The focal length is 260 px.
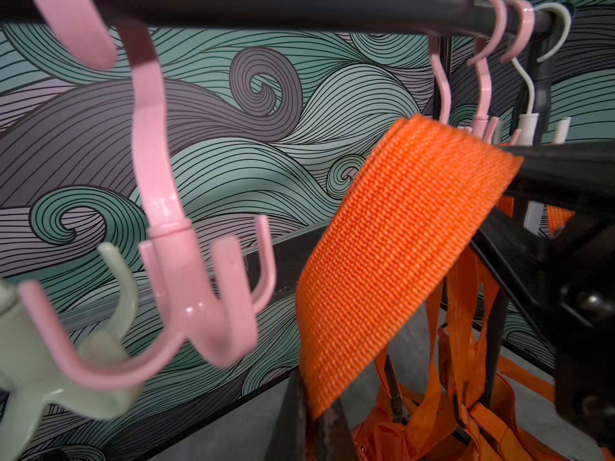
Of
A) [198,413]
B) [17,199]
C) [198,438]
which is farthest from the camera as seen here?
[198,413]

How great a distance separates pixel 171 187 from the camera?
73 millimetres

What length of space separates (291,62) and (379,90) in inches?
10.18

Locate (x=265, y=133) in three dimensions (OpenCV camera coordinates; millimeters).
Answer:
(-94, -205, 590)

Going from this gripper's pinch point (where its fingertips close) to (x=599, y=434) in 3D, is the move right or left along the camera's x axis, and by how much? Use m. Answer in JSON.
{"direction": "right", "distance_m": 0.091}

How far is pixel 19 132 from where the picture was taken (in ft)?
1.36

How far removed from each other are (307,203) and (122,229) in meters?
0.40

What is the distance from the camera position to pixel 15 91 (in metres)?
0.40

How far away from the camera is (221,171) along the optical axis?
56.8 cm

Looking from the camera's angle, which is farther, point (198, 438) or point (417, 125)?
point (198, 438)

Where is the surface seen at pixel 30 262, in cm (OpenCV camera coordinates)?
(-48.8, 5.3, 46.1)

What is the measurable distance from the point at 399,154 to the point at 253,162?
0.55 meters

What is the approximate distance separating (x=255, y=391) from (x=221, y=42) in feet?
2.68

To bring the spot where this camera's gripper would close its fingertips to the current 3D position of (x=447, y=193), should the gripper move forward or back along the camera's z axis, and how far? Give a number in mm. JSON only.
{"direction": "back", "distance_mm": 19}

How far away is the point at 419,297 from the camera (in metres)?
0.07

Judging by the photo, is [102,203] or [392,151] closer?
[392,151]

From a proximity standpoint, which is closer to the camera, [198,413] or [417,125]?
[417,125]

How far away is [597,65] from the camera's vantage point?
50.4 centimetres

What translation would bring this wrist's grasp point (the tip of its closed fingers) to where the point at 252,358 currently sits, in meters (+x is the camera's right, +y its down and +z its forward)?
(-0.156, 0.289, 0.637)

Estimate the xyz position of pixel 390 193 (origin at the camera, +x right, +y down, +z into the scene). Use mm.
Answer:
(25, -11, 79)

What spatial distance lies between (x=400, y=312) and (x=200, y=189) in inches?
21.86

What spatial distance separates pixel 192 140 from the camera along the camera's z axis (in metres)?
0.53

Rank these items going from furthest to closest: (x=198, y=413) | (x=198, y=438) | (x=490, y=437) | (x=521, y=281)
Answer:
1. (x=198, y=413)
2. (x=198, y=438)
3. (x=490, y=437)
4. (x=521, y=281)

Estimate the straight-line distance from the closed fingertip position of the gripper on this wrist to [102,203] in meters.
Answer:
0.56

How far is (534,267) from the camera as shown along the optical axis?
0.10 m

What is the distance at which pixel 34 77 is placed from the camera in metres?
0.41

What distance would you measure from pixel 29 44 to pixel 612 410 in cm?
67.9
